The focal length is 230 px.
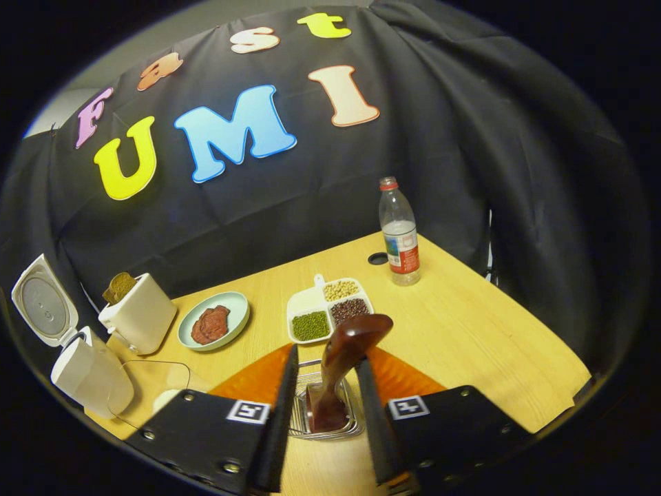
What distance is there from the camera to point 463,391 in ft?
0.206

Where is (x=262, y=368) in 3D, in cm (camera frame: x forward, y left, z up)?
(10.2, 3.7, -7.7)

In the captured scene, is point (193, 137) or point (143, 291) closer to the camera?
point (143, 291)

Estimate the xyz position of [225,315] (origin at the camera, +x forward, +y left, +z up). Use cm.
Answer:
(44.6, 24.1, -17.7)

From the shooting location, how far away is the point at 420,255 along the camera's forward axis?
46.2 cm

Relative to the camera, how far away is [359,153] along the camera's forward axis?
0.623 metres

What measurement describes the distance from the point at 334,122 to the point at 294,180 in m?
0.246

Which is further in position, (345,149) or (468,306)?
(345,149)

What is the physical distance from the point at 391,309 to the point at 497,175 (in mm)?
504

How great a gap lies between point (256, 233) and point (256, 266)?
13.1 centimetres

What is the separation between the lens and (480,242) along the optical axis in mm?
597

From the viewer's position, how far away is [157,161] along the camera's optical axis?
508 mm

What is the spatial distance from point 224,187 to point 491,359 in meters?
0.762

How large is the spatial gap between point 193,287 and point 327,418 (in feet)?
2.527

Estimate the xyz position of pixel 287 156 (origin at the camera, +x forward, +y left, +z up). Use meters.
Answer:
(0.596, 0.125, 0.310)

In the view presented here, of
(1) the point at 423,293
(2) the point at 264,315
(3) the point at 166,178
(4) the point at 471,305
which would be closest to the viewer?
(4) the point at 471,305

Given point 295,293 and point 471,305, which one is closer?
point 471,305

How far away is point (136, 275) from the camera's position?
0.627 metres

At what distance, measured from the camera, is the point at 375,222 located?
2.346ft

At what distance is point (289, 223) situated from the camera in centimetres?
67.4

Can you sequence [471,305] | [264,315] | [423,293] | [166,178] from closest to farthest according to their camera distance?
[471,305] → [423,293] → [264,315] → [166,178]

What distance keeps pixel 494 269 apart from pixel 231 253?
878mm

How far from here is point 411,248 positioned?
351 millimetres
